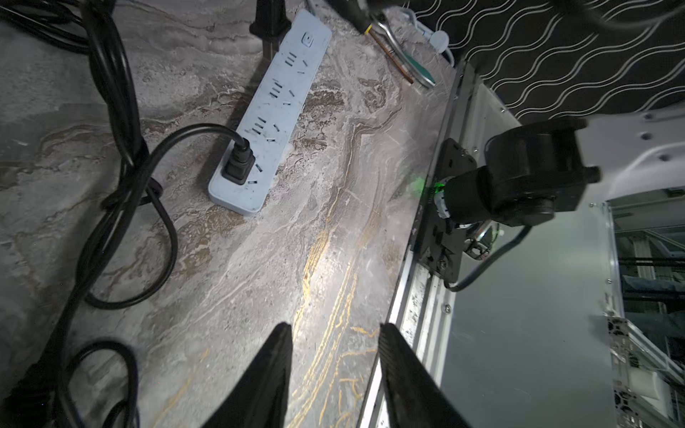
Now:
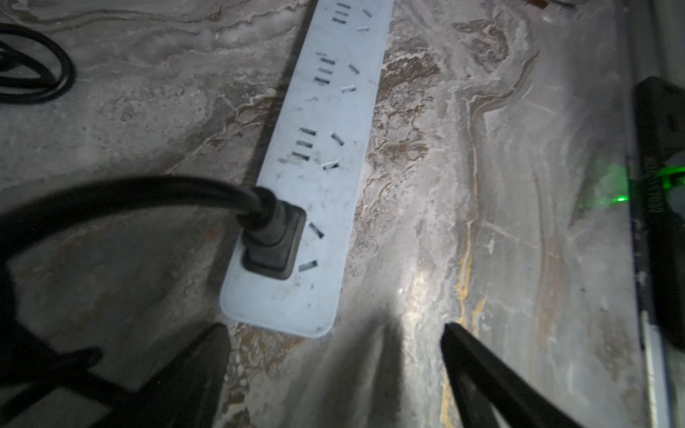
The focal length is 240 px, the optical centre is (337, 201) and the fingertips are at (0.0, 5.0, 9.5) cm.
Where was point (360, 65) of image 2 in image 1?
[295, 92]
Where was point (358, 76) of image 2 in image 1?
[293, 98]
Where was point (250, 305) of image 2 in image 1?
[222, 192]
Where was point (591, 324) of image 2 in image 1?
[384, 245]
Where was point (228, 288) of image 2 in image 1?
[212, 182]
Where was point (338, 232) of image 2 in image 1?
[269, 171]
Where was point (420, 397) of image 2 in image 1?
[296, 259]
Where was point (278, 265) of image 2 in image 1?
[239, 176]
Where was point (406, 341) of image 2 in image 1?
[294, 235]
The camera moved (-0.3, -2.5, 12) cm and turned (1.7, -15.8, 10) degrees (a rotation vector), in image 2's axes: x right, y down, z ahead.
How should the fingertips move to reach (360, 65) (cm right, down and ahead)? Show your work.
Match in image 1: (295, 92)
Lens distortion: small
With the camera's turn undone = (295, 92) rotated by (-1.7, 15.8, -10) degrees = (344, 105)
Shift in y = 105 - 65 = 40 px
Pixels from centre = 105 - 201 = -96 px
Depth = (focal length * move down - pixels from centre * move ahead) / shift = (240 * (-2.5) - (-96) * 12) / 40 = (-600 - (-1152)) / 40 = 552 / 40 = 13.8 cm
Right of the camera ~ 1.3 cm
Down from the camera ~ -7.3 cm
From the fingertips = (right, down, depth) - fingertips = (1.3, -7.3, 13.8) - (0.0, 5.0, 9.5) = (1.3, -12.3, 4.3) cm
Would closing now pinch that exact spot? no
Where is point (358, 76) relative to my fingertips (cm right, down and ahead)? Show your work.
Match in image 1: (293, 98)
Lens distortion: small
With the camera's turn undone = (293, 98) rotated by (-1.7, 15.8, -10) degrees = (343, 112)
Shift in y = 112 - 76 = 36 px
Pixels from centre = 112 - 201 = -89 px
Depth = (focal length * move down - pixels from centre * move ahead) / shift = (240 * (-2.5) - (-89) * 12) / 36 = (-600 - (-1068)) / 36 = 468 / 36 = 13.0 cm
Right of the camera ~ 1.1 cm
Down from the camera ~ -6.4 cm
From the fingertips = (right, down, depth) - fingertips = (1.1, -6.4, 13.0) - (0.0, 5.0, 9.5) = (1.1, -11.4, 3.5) cm
Would closing now pinch that exact spot? no
